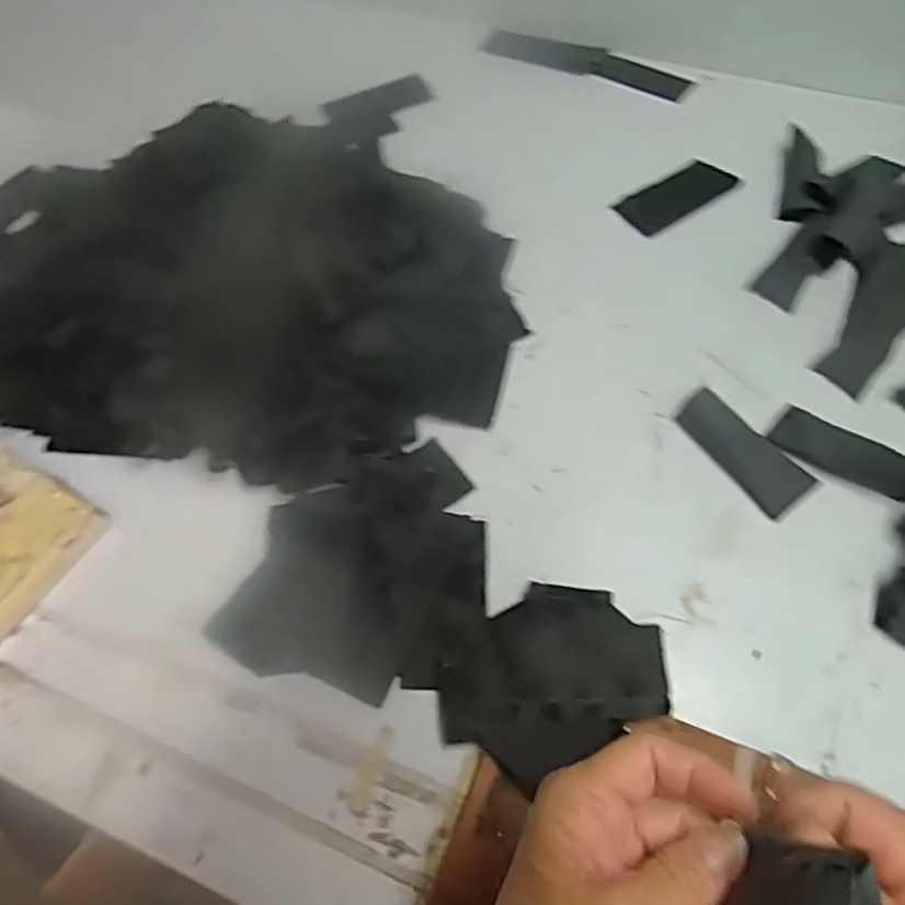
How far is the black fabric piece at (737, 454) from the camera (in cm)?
51.3
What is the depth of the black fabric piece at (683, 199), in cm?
66.6
